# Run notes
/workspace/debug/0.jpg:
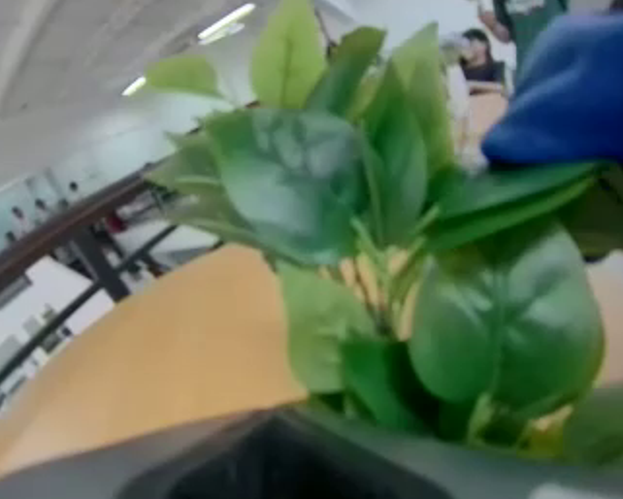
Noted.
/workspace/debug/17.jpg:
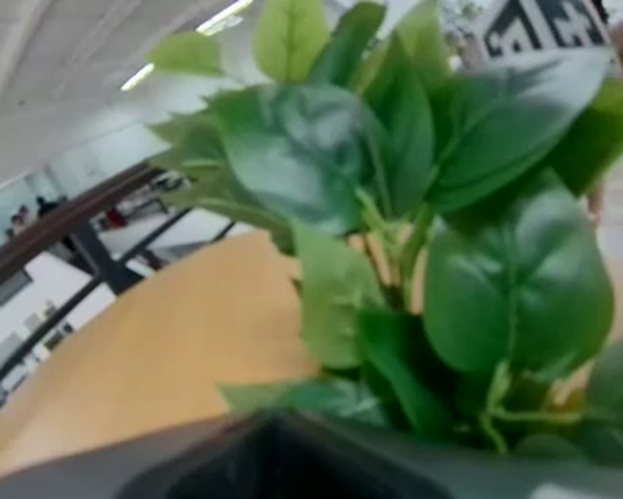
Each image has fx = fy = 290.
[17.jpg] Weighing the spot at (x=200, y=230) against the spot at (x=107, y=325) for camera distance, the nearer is the spot at (x=107, y=325).
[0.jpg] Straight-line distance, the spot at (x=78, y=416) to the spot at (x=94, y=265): 51.4cm.
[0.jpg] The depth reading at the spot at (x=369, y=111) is 12.5cm.
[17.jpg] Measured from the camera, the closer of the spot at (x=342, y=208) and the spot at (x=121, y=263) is the spot at (x=342, y=208).
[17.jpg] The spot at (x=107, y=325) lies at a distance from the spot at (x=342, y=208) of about 57.4cm.
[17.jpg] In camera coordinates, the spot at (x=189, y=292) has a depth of 50.0cm.
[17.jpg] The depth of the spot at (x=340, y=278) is 11.0cm.
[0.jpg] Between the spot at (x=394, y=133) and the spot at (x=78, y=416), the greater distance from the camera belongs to the spot at (x=78, y=416).
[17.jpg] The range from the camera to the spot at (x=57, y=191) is 363.7cm.
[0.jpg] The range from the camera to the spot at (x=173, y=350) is 38.4cm.
